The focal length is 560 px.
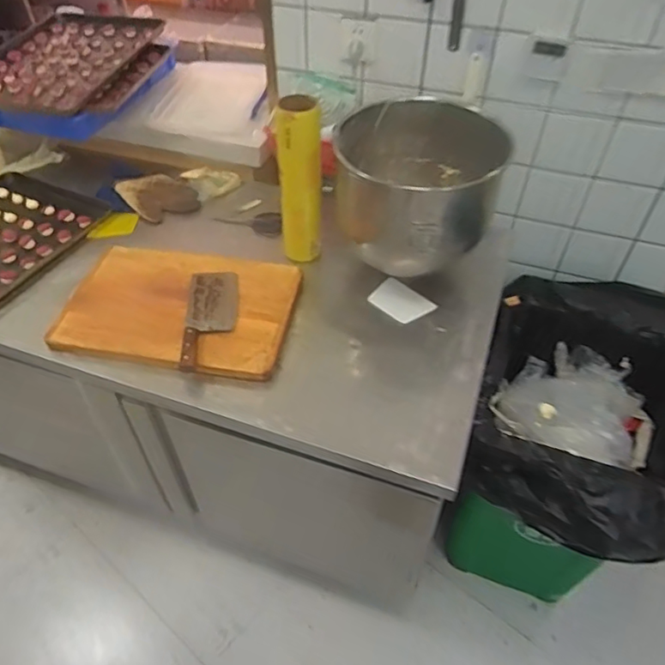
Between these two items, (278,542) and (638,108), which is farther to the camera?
(278,542)

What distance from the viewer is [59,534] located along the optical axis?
1634mm

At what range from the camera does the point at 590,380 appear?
1.317 meters

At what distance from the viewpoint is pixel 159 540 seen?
1620 mm

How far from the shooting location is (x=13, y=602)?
59.56 inches

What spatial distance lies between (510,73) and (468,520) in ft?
3.729

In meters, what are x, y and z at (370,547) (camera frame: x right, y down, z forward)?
(0.099, 0.586, 1.520)

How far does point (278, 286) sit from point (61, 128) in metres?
0.809

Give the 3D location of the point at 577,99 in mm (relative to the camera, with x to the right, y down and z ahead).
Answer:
(544, -519, 1293)

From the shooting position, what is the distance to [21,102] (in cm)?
141.5

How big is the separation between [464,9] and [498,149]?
1.001 feet

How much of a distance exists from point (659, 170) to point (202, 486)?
56.17 inches

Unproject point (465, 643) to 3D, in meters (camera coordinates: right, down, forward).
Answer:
(0.337, 0.798, 1.439)

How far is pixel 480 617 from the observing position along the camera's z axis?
145.4 centimetres

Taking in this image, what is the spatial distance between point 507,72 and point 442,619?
4.413 feet

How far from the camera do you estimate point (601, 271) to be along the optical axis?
1.550 meters

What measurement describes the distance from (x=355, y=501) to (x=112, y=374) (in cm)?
77.0

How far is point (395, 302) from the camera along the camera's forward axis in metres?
1.233

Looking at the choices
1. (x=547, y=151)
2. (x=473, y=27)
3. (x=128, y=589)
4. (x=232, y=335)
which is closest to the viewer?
(x=232, y=335)

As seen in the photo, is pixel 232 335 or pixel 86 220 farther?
pixel 86 220

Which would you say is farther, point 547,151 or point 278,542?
point 278,542

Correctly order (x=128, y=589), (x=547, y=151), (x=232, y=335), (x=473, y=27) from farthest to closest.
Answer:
1. (x=128, y=589)
2. (x=547, y=151)
3. (x=473, y=27)
4. (x=232, y=335)

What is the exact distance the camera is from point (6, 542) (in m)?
1.640
